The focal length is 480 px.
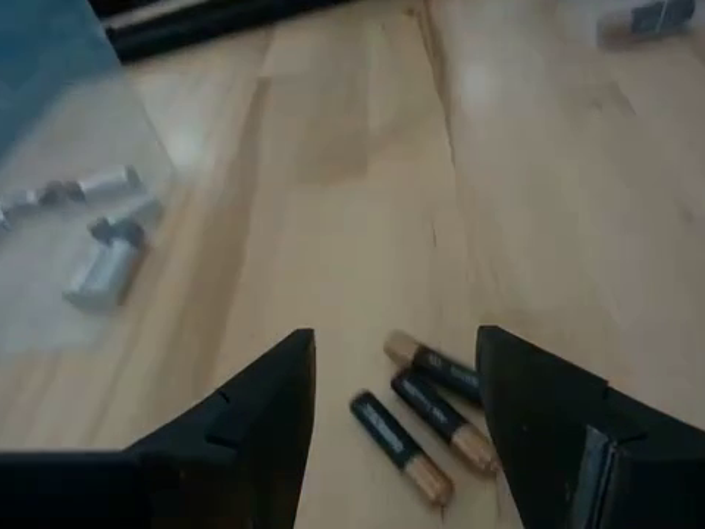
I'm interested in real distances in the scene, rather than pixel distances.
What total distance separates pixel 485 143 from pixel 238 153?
161 millimetres

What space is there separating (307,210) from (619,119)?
0.168m

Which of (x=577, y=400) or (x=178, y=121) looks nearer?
(x=577, y=400)

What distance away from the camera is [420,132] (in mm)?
281

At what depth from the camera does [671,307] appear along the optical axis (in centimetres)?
16.9

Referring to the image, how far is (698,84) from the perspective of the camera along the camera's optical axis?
9.70 inches

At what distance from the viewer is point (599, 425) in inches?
2.47

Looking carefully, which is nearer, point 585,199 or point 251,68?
point 585,199

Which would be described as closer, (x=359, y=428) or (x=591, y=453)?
(x=591, y=453)

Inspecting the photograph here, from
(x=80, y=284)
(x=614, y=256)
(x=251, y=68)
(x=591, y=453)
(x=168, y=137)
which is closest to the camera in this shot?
(x=591, y=453)

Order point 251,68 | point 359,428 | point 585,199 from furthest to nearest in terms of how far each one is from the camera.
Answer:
point 251,68 > point 585,199 > point 359,428

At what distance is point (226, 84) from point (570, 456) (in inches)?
15.83

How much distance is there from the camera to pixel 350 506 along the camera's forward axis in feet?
0.498

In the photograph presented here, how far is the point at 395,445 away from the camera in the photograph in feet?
0.500

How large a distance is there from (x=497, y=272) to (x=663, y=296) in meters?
0.059

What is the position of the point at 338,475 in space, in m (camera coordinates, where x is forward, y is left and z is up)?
(0.159, 0.005, -0.071)

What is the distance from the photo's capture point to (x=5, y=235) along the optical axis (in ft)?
1.059

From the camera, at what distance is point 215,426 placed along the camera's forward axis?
6.3 centimetres

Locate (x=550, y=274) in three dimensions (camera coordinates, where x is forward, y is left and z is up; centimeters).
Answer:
(19.2, -7.9, -0.4)

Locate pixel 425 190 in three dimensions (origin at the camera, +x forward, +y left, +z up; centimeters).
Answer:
(24.5, -3.7, 3.8)

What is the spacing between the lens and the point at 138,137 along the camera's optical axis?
0.291 meters

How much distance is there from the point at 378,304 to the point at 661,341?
104 millimetres

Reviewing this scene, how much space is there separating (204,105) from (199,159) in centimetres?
8.1
